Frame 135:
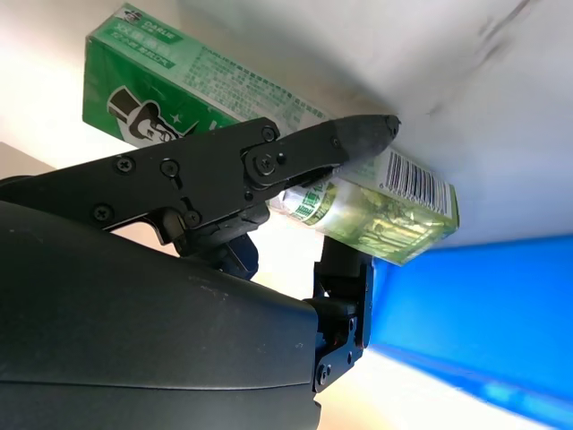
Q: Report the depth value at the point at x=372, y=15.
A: 4 in
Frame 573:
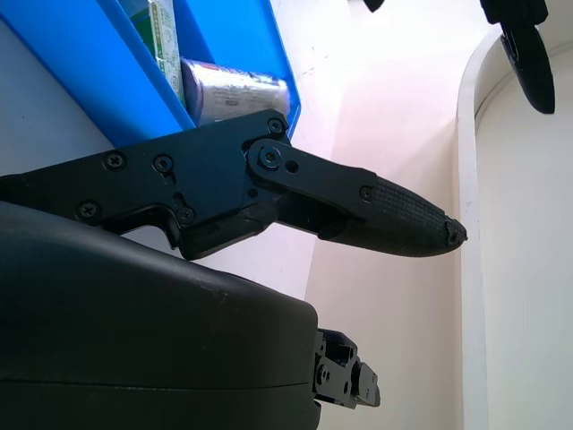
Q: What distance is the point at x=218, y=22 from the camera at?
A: 11 in
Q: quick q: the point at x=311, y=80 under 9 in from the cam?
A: Nope
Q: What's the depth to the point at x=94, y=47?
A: 6 in
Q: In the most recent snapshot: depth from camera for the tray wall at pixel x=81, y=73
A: 7 in
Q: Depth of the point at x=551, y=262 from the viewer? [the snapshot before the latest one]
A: 6 in
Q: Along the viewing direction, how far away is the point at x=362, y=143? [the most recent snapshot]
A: 24 in
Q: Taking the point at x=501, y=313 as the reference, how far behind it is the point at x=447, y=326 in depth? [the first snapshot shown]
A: 1 in
